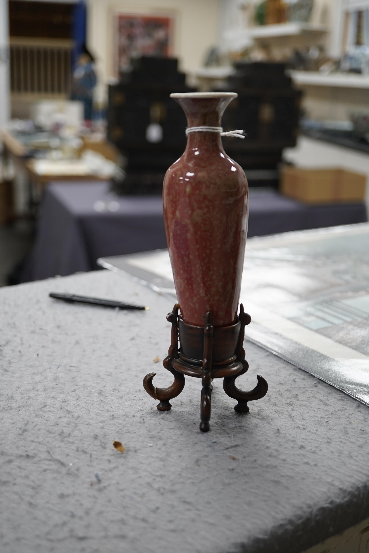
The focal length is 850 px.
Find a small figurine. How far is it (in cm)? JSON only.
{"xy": [84, 82], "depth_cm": 400.7}
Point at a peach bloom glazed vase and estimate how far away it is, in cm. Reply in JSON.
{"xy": [207, 261], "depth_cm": 74.1}
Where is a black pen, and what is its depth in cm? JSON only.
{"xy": [96, 301], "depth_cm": 102.0}
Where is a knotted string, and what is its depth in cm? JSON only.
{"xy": [215, 130], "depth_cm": 73.8}
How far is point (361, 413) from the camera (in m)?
0.792
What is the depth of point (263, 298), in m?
1.041
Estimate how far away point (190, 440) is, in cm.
74.9
